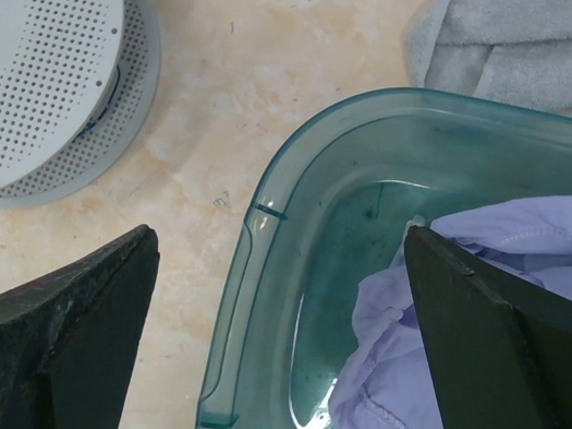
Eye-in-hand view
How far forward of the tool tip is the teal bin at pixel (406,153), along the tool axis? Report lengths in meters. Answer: About 0.112 meters.
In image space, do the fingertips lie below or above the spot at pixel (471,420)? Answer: In the picture, the fingertips are above the spot at pixel (471,420).
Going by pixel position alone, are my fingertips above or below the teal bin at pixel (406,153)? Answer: The fingertips appear below the teal bin at pixel (406,153) in the photo.
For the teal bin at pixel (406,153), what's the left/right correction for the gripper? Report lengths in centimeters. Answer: It's 7.1 centimeters right.
